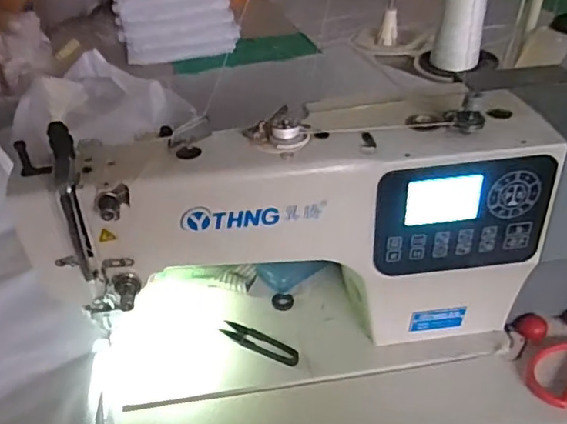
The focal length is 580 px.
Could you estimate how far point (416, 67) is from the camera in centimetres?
95.4

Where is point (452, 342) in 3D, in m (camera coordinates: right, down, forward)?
(0.176, 0.138, 0.612)

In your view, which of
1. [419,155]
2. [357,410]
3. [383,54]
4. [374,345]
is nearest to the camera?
[419,155]

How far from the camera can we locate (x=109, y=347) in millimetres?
600

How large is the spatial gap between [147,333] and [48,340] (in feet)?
0.345

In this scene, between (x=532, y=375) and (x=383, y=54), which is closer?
(x=532, y=375)

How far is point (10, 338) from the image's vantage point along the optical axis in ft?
1.769

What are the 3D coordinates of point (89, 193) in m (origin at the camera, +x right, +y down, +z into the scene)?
(-0.156, -0.015, 0.455)

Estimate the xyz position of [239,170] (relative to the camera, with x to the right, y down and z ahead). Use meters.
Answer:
(-0.036, -0.033, 0.476)

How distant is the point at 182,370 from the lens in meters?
0.584

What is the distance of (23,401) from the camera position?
0.516 meters

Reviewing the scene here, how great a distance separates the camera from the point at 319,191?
489 millimetres

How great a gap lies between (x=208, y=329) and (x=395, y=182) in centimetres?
27.0

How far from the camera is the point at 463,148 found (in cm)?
48.5

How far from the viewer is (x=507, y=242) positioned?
1.744 feet

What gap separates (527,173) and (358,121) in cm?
14.8

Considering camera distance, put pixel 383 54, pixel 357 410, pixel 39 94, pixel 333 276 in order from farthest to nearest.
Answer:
pixel 39 94 > pixel 383 54 > pixel 333 276 > pixel 357 410

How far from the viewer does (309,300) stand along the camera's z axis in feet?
2.177

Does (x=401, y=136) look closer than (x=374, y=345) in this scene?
Yes

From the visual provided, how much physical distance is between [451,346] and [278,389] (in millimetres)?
189

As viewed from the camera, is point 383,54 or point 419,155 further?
point 383,54

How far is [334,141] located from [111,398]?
32.5cm

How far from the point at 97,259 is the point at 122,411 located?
6.24 inches
